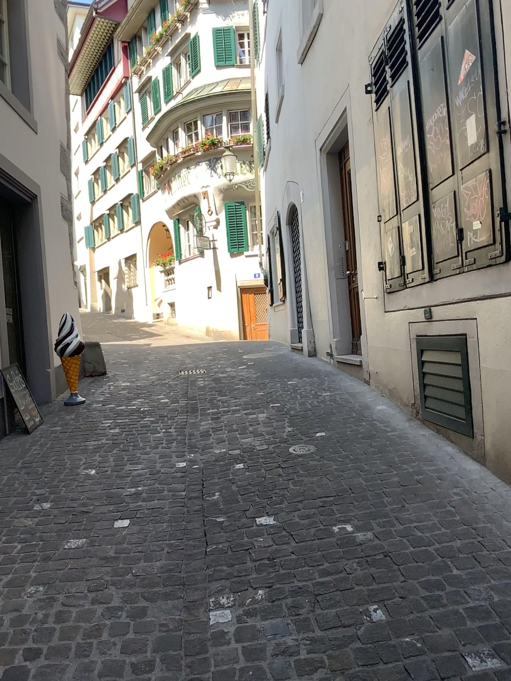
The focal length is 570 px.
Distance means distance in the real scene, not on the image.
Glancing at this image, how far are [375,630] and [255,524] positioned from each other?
3.24 feet

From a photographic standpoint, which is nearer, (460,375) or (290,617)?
(290,617)

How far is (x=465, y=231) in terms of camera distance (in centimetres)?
328

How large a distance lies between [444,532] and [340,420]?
1.97 m

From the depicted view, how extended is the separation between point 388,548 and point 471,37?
264 cm

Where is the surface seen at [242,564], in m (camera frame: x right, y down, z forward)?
(-0.06, 1.01, 2.54)

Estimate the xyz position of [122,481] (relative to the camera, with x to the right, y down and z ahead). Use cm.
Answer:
(-85, 91, 361)

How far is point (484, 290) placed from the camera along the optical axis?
3166mm

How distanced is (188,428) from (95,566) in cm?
211

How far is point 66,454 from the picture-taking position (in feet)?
13.6

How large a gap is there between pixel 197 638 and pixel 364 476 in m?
1.59

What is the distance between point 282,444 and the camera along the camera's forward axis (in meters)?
4.11

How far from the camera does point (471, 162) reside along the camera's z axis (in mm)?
3121

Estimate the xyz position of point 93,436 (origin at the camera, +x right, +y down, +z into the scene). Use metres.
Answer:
(-1.31, 0.78, 4.57)

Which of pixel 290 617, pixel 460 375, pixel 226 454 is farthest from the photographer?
pixel 226 454

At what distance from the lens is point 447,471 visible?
3334mm

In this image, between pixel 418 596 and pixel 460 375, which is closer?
pixel 418 596

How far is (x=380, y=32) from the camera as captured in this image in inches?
177

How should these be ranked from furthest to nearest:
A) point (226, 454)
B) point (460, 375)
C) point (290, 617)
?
point (226, 454) > point (460, 375) > point (290, 617)

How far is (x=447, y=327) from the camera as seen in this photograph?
3727mm

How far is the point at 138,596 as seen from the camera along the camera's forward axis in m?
2.35

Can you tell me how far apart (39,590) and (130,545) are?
0.48 m
